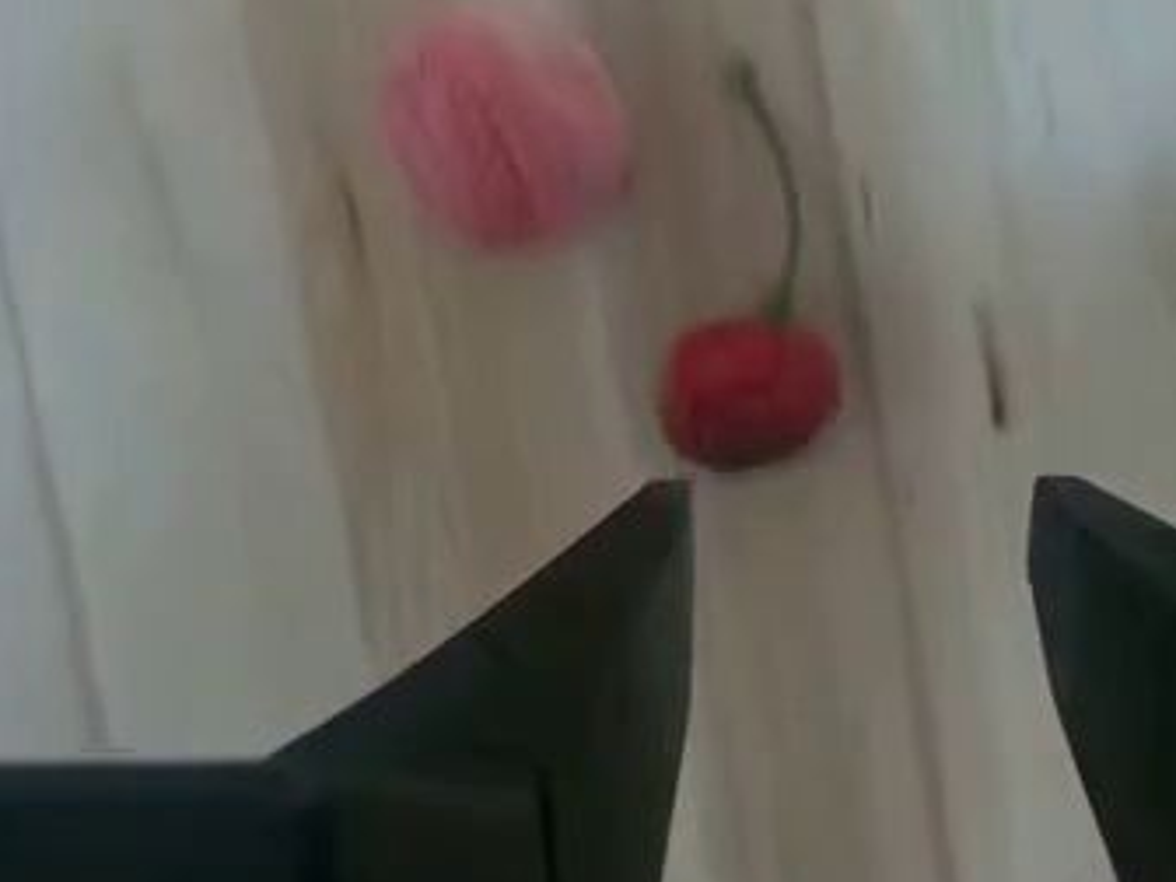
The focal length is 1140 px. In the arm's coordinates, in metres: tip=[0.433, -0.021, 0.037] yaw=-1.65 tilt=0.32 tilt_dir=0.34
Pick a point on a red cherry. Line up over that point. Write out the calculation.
Red cherry: at (754, 390)
Where the gripper would land: (878, 436)
Error right in the picture ≈ -0.015 m
Error up in the picture ≈ 0.009 m
Picture right, in the arm's axes = (cos(yaw), sin(yaw)) = (cos(-1.65), sin(-1.65)) = (-0.079, -0.997)
Picture up, in the arm's axes = (-sin(yaw), cos(yaw)) = (0.997, -0.079)
Move = error right × picture right + error up × picture up = -0.015 × (-0.079, -0.997) + 0.009 × (0.997, -0.079) = (0.010, 0.014) m
New position = tip + move = (0.433, -0.021) + (0.010, 0.014) = (0.443, -0.007) m
Length of the move = √(0.010² + 0.014²) = 0.017 m
Already lined up (within 0.02 m)? 0.017 < 0.02, so yes
